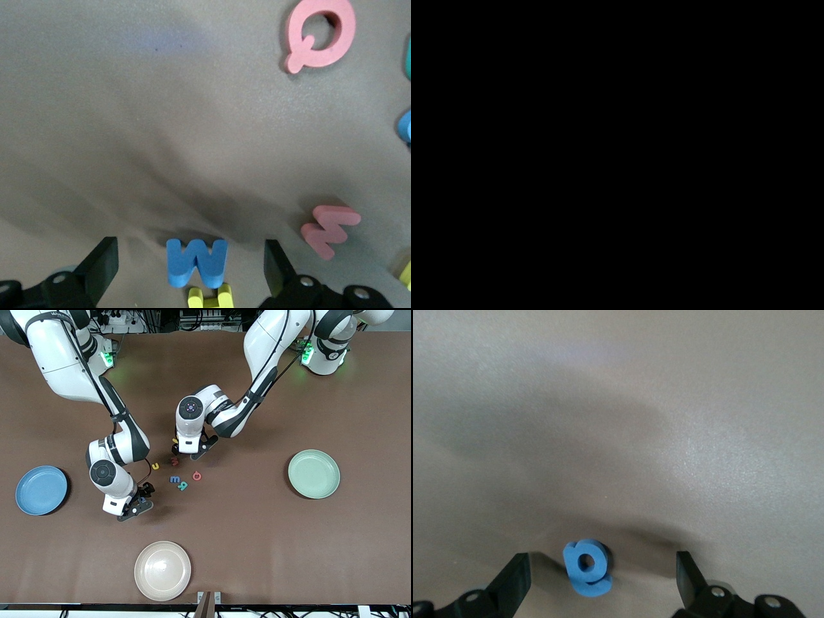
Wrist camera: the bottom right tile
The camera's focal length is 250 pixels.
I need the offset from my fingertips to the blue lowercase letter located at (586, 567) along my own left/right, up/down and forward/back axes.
0.010 meters to the left, 0.000 meters down, 0.015 meters back

